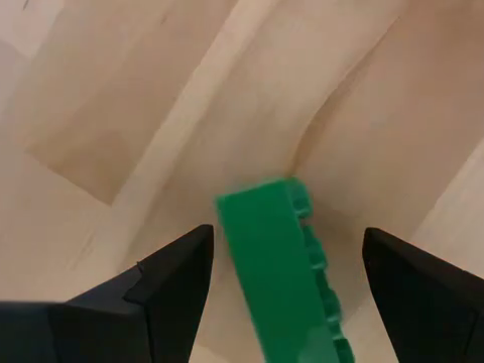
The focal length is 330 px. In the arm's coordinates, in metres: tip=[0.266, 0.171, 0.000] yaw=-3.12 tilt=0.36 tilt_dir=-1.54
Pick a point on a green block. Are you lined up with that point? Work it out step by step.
Green block: at (277, 263)
Where the gripper would land: (290, 241)
Gap right in the image ≈ -0.004 m
Gap up in the image ≈ -0.007 m
Image right, in the arm's axes = (cos(yaw), sin(yaw)) = (cos(-3.12), sin(-3.12)) = (-1.000, -0.022)
Image up, in the arm's axes = (-sin(yaw), cos(yaw)) = (0.022, -1.000)
Move = gap right * image right + gap up * image up = -0.004 * (-1.000, -0.022) + (-0.007) * (0.022, -1.000) = (0.004, 0.007) m
New position = tip + move = (0.266, 0.171) + (0.004, 0.007) = (0.270, 0.178) m
Distance to move = sqrt(0.004^2 + 0.007^2) = 0.008 m
Lined up (within 0.02 m)? 0.008 < 0.02, so yes
